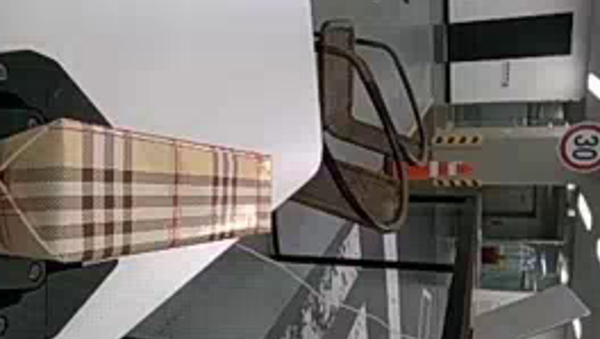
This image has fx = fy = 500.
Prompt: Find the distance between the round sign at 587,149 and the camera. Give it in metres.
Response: 4.27

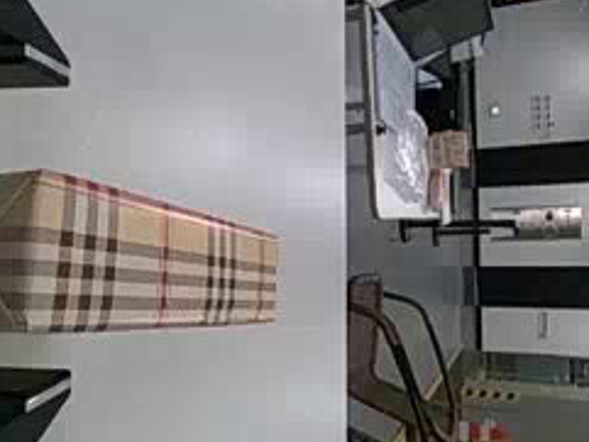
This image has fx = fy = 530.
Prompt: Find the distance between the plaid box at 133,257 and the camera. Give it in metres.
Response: 0.12

